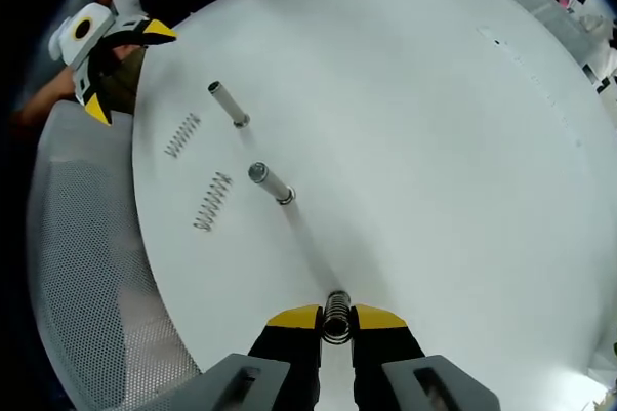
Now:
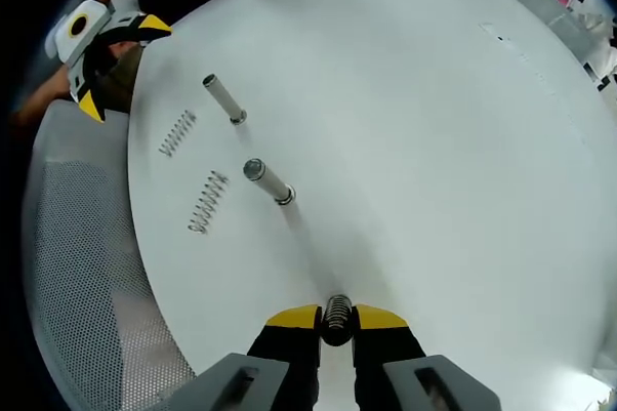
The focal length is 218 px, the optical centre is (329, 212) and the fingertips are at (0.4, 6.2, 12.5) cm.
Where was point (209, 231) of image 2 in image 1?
[214, 229]
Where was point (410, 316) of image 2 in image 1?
[408, 315]
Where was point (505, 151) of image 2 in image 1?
[499, 154]
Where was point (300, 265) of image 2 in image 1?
[301, 264]
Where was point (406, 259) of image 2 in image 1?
[402, 259]
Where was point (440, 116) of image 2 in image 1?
[436, 120]
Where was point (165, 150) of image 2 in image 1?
[170, 151]
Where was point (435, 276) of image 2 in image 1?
[429, 275]
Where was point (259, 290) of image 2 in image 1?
[263, 287]
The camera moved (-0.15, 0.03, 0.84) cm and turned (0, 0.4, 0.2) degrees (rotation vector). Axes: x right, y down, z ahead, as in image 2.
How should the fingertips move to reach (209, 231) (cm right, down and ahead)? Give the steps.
In image 1: (214, 229)
Lens distortion: too large to triangulate
Depth ≈ 16.2 cm
Right of the camera ≈ -10.0 cm
Down from the camera ≈ 1.6 cm
From the fingertips = (right, down, depth) − fingertips = (-10.0, 1.6, 16.2) − (0.4, 6.2, 12.5) = (-10.4, -4.6, 3.7) cm
Between the fingers? no
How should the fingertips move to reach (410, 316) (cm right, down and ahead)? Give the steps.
In image 1: (408, 315)
Lens distortion: too large to triangulate
Depth ≈ 13.8 cm
Right of the camera ≈ 5.9 cm
Down from the camera ≈ 7.6 cm
From the fingertips = (right, down, depth) − fingertips = (5.9, 7.6, 13.8) − (0.4, 6.2, 12.5) = (5.5, 1.4, 1.3) cm
Between the fingers? no
